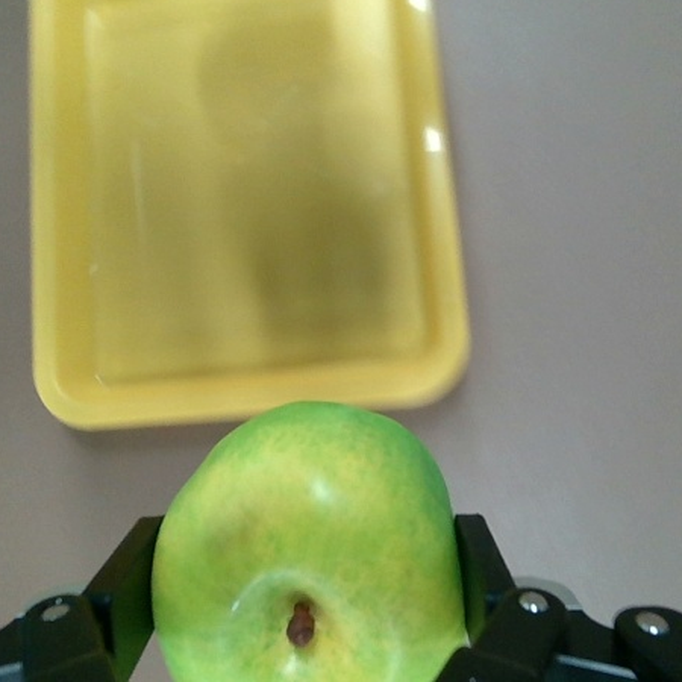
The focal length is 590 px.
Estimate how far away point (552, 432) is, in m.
0.34
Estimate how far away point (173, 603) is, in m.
0.13
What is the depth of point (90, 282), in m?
0.39
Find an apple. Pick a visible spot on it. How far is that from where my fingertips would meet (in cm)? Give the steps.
Where the fingertips would meet: pixel (311, 534), depth ≈ 16.4 cm
Apple: pixel (305, 567), depth ≈ 12.5 cm
Ahead = object depth − fingertip depth = 12.5 − 16.4 = -3.9 cm
Right of the fingertips ≈ 0.1 cm
Down from the fingertips ≈ -0.7 cm
Distance = √(ahead² + right² + down²) = √((-3.9)² + 0.1² + (-0.7)²) = 4.0 cm
